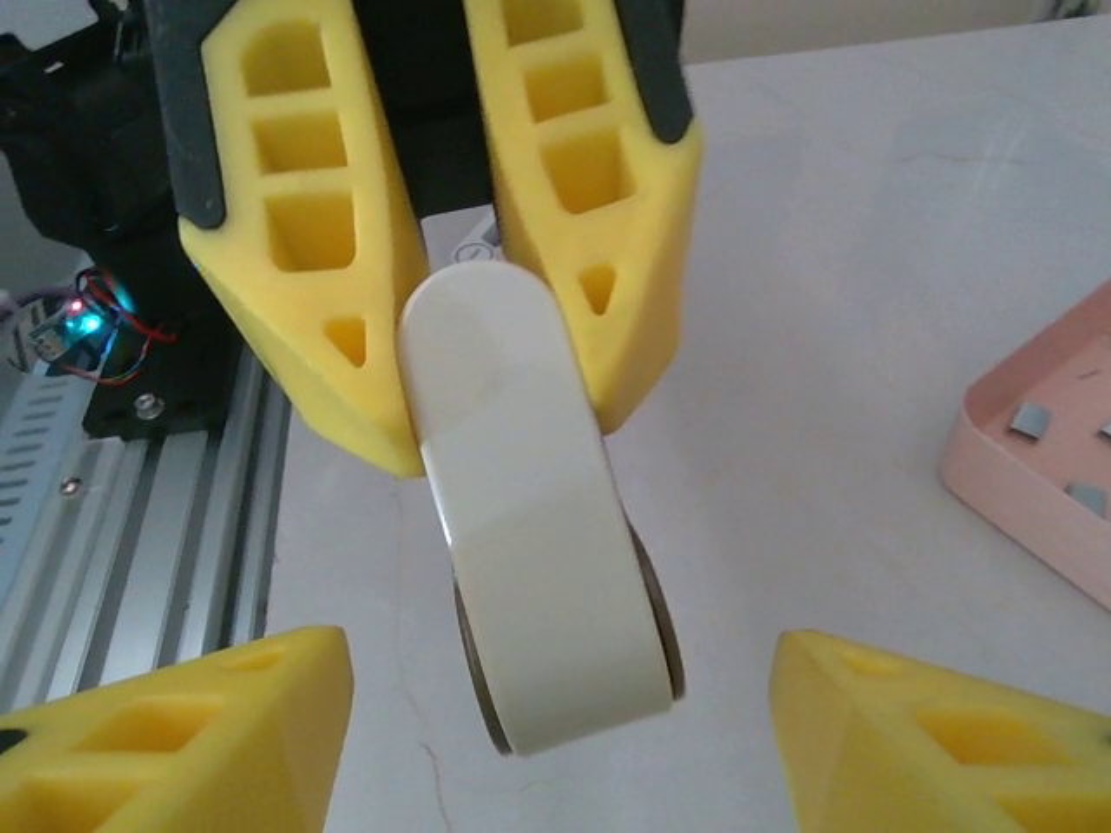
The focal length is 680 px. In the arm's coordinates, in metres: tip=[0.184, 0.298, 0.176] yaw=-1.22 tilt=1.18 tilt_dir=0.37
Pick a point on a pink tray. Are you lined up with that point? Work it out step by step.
Pink tray: at (1012, 478)
Where the gripper would land if lowered straight down: (561, 660)
Error right in the image ≈ 0.168 m
Error up in the image ≈ 0.115 m
Image right, in the arm's axes = (cos(yaw), sin(yaw)) = (cos(-1.22), sin(-1.22)) = (0.344, -0.939)
Image up, in the arm's axes = (-sin(yaw), cos(yaw)) = (0.939, 0.344)
Move = error right × image right + error up × image up = 0.168 × (0.344, -0.939) + 0.115 × (0.939, 0.344) = (0.166, -0.118) m
Goal = tip + move = (0.184, 0.298) + (0.166, -0.118) = (0.350, 0.180) m
Length of the move = √(0.166² + (-0.118)²) = 0.204 m
Lined up (within 0.02 m)? 0.204 ≥ 0.02, so no
